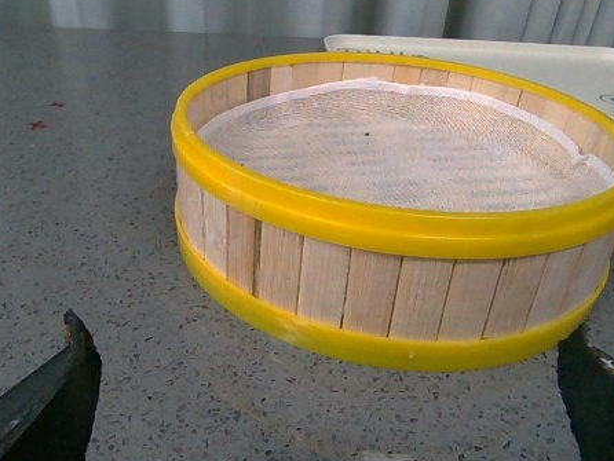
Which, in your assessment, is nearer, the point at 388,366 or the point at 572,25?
the point at 388,366

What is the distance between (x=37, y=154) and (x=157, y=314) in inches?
7.70

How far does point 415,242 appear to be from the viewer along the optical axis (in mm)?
182

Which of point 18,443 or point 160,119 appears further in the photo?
point 160,119

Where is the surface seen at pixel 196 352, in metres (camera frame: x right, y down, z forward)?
(-0.043, 0.047, 0.209)

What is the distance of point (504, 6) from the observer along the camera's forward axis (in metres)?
0.71

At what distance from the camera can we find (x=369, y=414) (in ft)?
0.62

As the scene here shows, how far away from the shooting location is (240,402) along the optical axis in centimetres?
19.0

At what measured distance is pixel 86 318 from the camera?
0.22 metres

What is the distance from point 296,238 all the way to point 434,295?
0.05 meters

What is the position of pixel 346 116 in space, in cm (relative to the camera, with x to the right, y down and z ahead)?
(2.5, -7.4, 35.9)

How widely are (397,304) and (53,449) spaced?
0.14 m

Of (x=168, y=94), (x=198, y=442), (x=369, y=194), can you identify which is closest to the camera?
(x=198, y=442)

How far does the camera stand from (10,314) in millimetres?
219

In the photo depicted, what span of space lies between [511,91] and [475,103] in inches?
0.92

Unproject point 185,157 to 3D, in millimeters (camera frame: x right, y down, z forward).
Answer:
(-50, -30, 224)

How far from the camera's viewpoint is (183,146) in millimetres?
226

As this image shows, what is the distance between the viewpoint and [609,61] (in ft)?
2.35

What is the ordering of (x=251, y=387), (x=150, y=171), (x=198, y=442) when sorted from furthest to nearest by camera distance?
(x=150, y=171), (x=251, y=387), (x=198, y=442)

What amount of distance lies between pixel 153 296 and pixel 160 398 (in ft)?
0.20

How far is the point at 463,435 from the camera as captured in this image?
0.18 m

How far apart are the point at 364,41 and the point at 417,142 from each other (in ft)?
1.30
